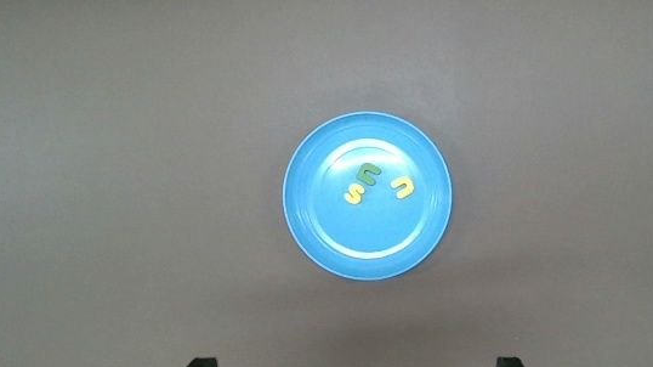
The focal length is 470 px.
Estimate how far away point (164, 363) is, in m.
0.58
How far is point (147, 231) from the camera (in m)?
0.58
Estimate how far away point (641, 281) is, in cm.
57.5
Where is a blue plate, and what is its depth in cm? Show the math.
Position in the image: (367, 191)
Edge pixels: (367, 112), (367, 280)
Size in pixels = 280 - 112 = 168 px
Real size ≈ 19.7 cm
Distance from the camera = focal length * real size / size in pixels = 470 * 19.7 / 168 = 55.1 cm
